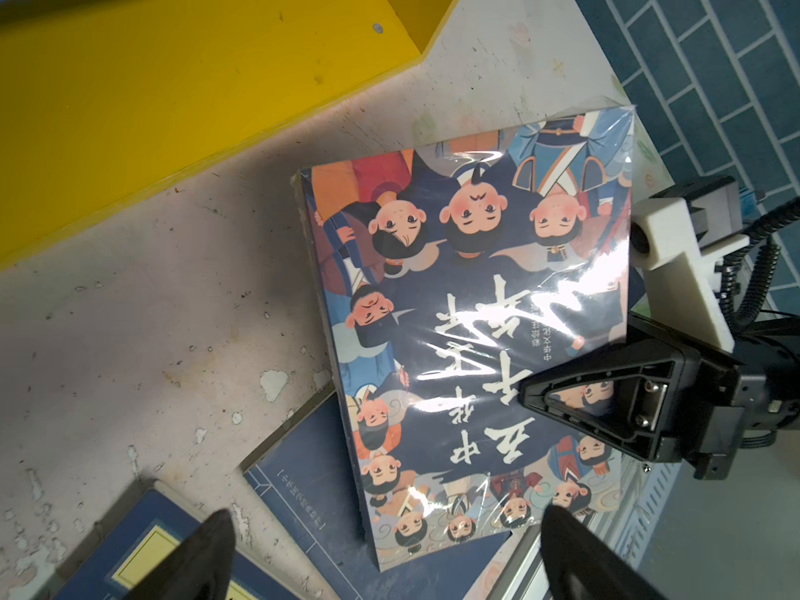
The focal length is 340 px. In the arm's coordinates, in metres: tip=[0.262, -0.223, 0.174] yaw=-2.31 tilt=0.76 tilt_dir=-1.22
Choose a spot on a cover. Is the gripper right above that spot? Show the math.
Cover: at (470, 236)
Going straight down, the gripper lands at: (291, 449)
Error right in the image ≈ 0.072 m
Error up in the image ≈ 0.113 m
Image right, in the arm's axes = (cos(yaw), sin(yaw)) = (cos(-2.31), sin(-2.31)) = (-0.674, -0.739)
Image up, in the arm's axes = (-sin(yaw), cos(yaw)) = (0.739, -0.674)
Move = error right · image right + error up · image up = 0.072 · (-0.674, -0.739) + 0.113 · (0.739, -0.674) = (0.035, -0.129) m
Target = tip + move = (0.262, -0.223) + (0.035, -0.129) = (0.297, -0.352) m
Distance to move = √(0.035² + (-0.129)²) = 0.134 m
Lined up (within 0.02 m)? 0.134 ≥ 0.02, so no
